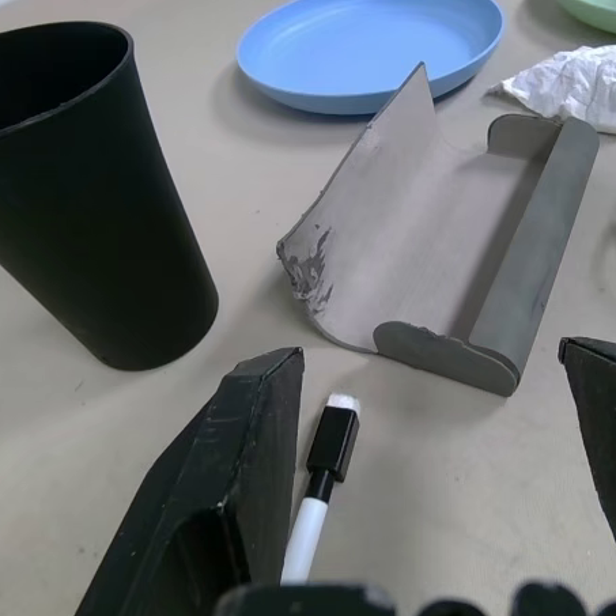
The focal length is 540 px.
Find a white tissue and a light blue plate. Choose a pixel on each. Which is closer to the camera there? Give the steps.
White tissue: at (592, 84), depth ≈ 30.5 cm
Light blue plate: at (339, 48), depth ≈ 39.8 cm
Compare the depths: 30.5 < 39.8
Closer: white tissue
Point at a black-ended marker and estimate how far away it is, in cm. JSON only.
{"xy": [329, 456], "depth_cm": 18.4}
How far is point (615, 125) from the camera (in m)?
0.295
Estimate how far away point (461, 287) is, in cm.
24.4
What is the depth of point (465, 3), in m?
0.398
